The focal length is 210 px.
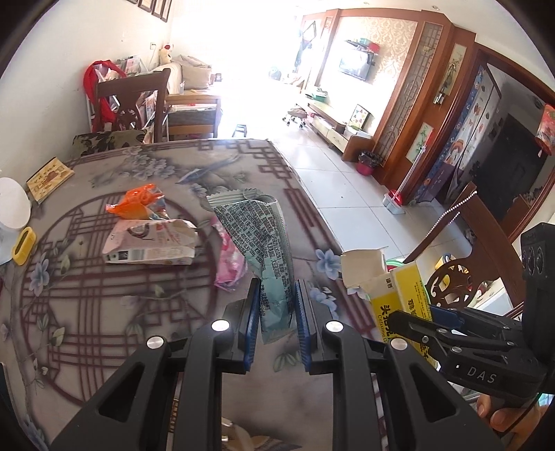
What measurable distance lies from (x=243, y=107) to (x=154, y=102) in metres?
2.20

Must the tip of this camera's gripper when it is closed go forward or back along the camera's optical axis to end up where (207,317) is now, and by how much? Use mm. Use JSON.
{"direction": "forward", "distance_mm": 136}

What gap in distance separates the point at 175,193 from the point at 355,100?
3.08 metres

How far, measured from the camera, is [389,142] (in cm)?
209.5

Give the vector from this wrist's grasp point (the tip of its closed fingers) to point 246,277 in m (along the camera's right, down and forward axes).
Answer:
(-0.047, 0.031, 0.192)

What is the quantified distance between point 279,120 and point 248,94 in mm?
1440

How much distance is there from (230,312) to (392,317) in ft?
0.41

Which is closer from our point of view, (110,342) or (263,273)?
(263,273)

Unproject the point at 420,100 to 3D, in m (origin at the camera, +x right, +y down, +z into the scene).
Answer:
(1.473, -1.380, 1.508)

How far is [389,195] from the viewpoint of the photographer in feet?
6.78

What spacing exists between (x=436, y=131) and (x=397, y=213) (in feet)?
3.22

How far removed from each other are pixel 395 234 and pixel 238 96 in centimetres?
371.0

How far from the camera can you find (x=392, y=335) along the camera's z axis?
14.4 cm

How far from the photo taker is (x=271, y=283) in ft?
0.37

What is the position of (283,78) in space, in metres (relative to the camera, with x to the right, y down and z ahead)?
(0.135, -3.475, 3.870)

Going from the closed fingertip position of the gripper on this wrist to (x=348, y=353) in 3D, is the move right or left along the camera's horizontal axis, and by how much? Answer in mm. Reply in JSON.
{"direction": "right", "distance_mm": 25}

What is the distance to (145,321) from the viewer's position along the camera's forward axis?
23.6cm

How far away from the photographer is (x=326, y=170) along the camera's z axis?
86.70 inches

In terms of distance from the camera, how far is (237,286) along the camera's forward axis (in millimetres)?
310

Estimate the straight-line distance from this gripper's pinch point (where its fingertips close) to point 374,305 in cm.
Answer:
9.2

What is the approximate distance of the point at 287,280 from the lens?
115 mm

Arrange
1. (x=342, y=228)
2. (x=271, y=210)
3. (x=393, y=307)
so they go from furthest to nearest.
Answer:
(x=342, y=228) > (x=393, y=307) > (x=271, y=210)

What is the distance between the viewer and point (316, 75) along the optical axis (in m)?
3.15

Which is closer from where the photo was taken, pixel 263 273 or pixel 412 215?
pixel 263 273

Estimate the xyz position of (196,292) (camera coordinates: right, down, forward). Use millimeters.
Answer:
(-118, 85, 287)

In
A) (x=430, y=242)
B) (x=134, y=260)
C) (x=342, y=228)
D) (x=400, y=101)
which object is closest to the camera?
(x=134, y=260)

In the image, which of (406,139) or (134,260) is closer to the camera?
(134,260)
